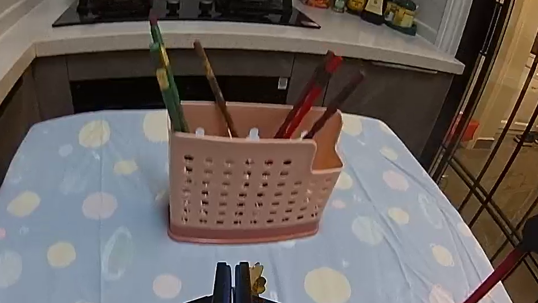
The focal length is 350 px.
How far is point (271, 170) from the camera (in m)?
0.339
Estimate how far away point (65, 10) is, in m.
0.899
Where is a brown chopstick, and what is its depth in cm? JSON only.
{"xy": [198, 48], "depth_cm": 32.2}
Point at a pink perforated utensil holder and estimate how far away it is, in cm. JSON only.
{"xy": [233, 189], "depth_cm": 35.1}
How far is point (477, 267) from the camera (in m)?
0.405
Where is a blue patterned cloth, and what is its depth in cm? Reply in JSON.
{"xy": [81, 274], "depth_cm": 34.0}
